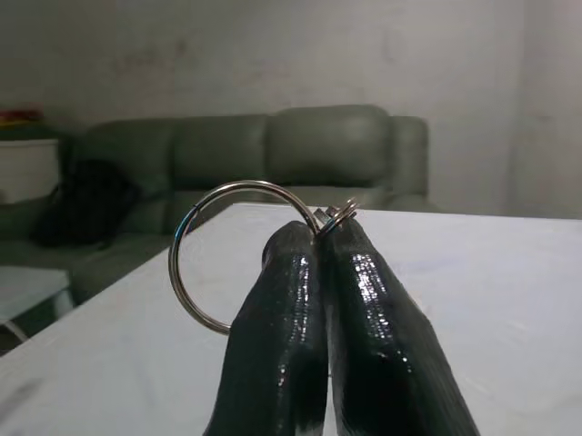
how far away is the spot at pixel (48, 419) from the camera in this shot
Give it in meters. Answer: From where the picture was taken, the spot at pixel (48, 419) is about 0.281 m away.
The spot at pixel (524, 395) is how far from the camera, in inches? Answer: The camera is separated from the spot at pixel (524, 395) by 11.1 in.
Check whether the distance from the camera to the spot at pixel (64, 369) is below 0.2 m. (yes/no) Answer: No
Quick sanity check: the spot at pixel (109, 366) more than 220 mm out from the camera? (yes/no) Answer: Yes
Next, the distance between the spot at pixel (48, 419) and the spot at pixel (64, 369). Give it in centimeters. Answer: A straight line from the spot at pixel (48, 419) to the spot at pixel (64, 369) would be 5.9 cm long.
